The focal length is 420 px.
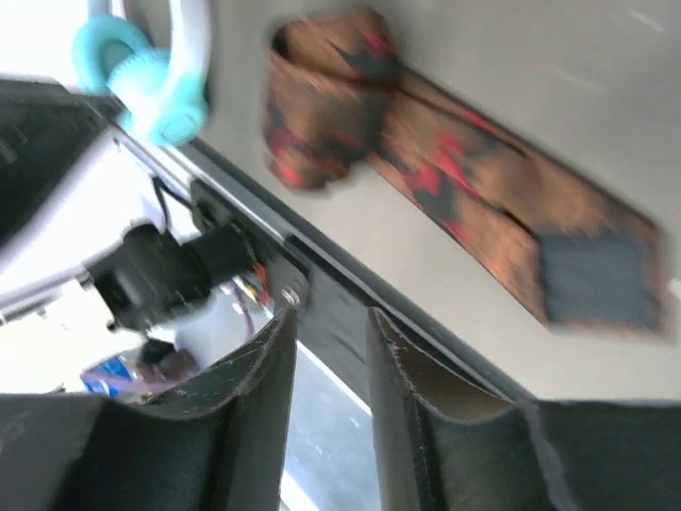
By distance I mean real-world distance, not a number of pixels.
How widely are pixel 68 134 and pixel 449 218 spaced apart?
204mm

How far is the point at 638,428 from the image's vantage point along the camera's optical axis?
0.033 metres

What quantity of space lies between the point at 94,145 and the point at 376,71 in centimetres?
14.0

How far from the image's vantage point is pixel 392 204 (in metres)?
0.298

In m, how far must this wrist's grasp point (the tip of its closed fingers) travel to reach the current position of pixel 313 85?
0.125

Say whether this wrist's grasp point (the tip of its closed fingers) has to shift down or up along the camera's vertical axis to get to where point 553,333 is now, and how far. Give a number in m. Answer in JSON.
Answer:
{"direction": "down", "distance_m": 0.025}

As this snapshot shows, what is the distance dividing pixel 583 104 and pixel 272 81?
0.514 ft

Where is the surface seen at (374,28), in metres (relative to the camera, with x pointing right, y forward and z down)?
(0.017, 0.211, -0.118)

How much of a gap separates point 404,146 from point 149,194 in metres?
0.475

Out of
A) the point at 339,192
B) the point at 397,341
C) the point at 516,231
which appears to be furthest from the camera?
the point at 339,192

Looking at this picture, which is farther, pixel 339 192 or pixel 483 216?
pixel 339 192

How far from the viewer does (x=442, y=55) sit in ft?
0.745

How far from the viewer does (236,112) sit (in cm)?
37.8

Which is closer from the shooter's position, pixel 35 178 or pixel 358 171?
pixel 35 178

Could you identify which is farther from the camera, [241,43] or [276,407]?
[241,43]

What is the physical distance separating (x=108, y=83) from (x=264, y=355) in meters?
0.421

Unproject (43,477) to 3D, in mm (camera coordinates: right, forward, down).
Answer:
(-21, 30, 16)

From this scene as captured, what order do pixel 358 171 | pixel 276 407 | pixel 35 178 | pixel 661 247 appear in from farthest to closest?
1. pixel 358 171
2. pixel 661 247
3. pixel 35 178
4. pixel 276 407

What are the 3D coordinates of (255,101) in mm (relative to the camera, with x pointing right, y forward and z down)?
(-72, 352, -133)

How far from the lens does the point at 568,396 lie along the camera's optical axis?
0.263 m

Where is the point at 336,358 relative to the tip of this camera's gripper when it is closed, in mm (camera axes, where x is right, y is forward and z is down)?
(0, 275, 81)

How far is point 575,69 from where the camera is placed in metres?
0.188

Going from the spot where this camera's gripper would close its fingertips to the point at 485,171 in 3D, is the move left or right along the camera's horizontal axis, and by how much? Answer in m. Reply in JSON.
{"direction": "right", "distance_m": 0.083}

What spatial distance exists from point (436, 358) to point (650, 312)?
0.162 metres

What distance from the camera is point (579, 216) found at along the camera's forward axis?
0.207 meters

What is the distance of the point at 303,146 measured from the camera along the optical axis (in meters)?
0.233

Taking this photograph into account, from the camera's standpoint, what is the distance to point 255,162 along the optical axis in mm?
391
